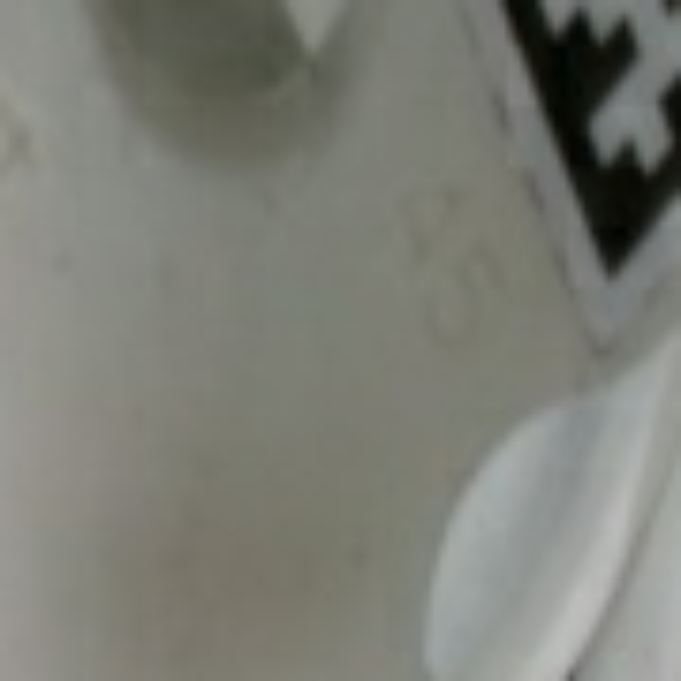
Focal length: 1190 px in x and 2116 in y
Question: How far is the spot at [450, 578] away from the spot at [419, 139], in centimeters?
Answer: 14.6 centimeters

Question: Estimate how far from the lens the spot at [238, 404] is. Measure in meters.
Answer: 0.095 meters

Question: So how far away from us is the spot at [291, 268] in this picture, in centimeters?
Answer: 9.4 centimeters

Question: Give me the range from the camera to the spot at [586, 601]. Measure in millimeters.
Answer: 224 millimeters

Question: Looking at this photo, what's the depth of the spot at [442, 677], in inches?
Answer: 9.3 inches

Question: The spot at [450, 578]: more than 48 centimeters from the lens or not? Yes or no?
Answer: no

